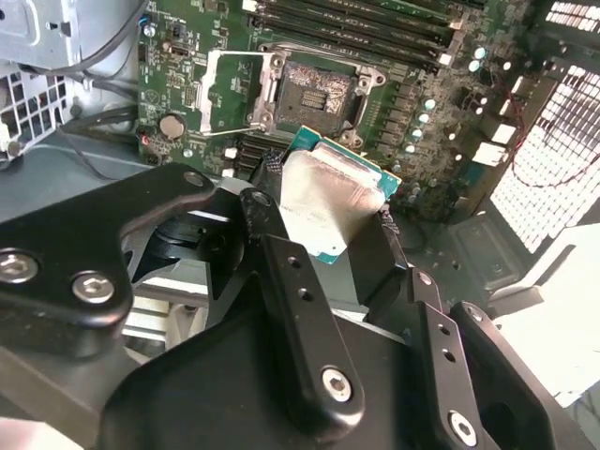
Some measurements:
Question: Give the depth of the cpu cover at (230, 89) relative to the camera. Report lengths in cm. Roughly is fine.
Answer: 30 centimeters

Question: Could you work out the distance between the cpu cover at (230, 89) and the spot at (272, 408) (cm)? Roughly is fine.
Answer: 29 centimeters

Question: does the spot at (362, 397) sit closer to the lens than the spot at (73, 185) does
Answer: Yes

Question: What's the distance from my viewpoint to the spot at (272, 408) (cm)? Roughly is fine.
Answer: 6 centimeters

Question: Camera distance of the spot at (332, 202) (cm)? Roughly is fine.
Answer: 15 centimeters

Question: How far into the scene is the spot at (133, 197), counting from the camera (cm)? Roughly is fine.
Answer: 8 centimeters

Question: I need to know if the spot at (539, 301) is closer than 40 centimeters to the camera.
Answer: Yes

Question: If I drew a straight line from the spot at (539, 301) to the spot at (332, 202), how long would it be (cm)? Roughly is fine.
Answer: 18 centimeters

